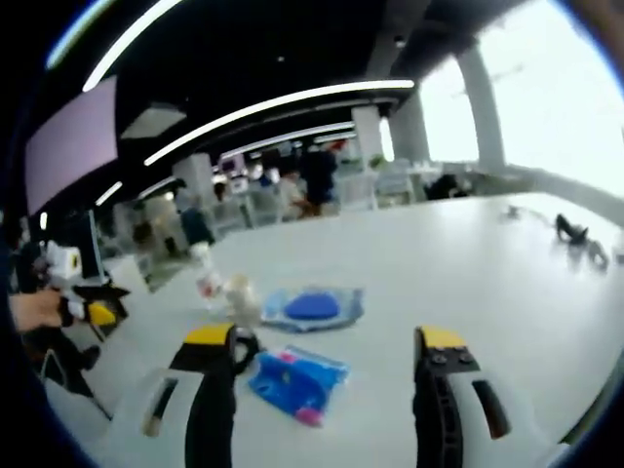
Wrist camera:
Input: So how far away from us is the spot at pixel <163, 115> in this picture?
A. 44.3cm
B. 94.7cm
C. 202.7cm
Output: C
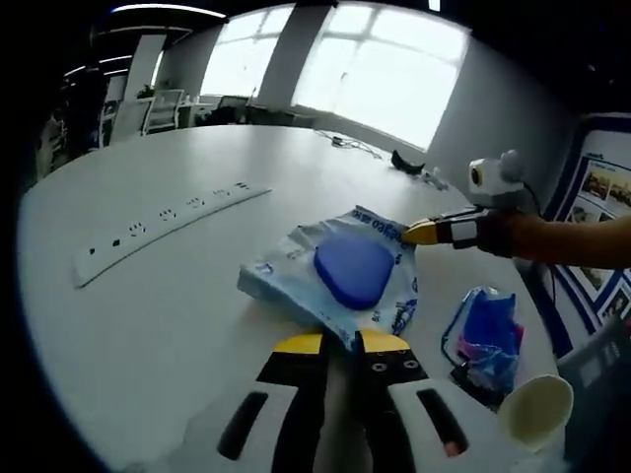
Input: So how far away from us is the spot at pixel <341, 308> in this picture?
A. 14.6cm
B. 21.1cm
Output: A
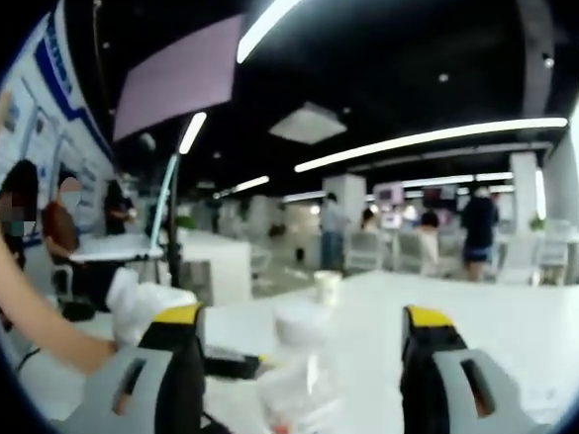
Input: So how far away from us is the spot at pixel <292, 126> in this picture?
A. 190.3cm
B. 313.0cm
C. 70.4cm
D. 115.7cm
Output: B
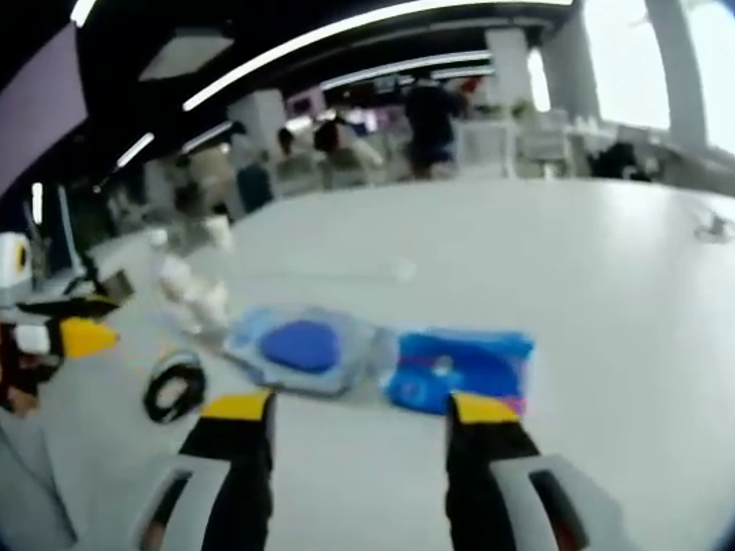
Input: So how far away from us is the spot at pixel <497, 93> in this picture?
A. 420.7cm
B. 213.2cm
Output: A
